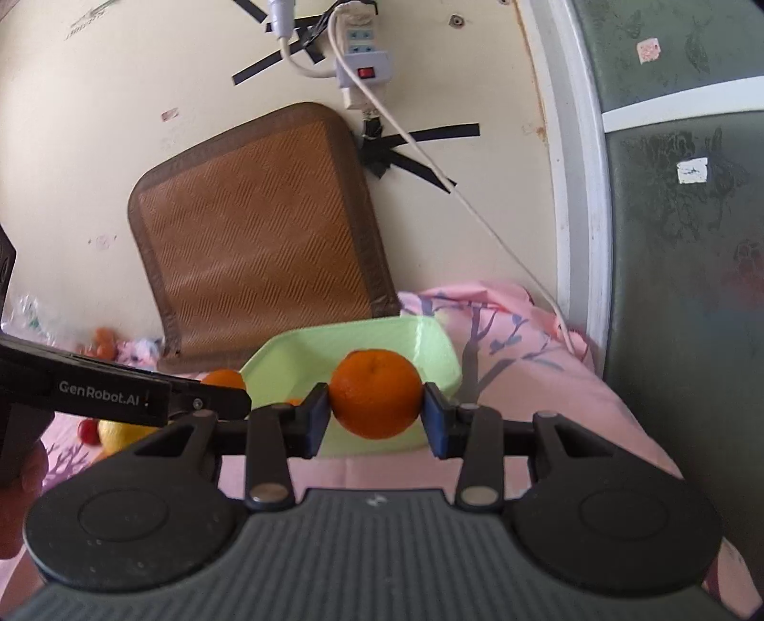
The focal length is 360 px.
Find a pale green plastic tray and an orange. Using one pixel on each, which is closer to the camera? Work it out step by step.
Pale green plastic tray: at (298, 358), depth ≈ 36.8 cm
Orange: at (375, 387), depth ≈ 12.9 cm
Compare the depths: 12.9 < 36.8
Answer: orange
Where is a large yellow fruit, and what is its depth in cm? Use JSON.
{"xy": [115, 436], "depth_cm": 21.6}
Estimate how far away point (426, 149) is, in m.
0.442
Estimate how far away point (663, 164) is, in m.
0.221
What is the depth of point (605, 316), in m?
0.365
